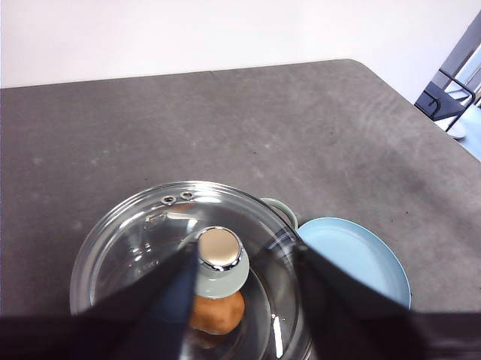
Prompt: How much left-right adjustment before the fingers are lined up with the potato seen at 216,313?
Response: 1.2 inches to the left

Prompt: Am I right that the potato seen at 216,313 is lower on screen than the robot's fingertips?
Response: yes

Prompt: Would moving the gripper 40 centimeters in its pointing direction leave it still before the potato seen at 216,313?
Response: no

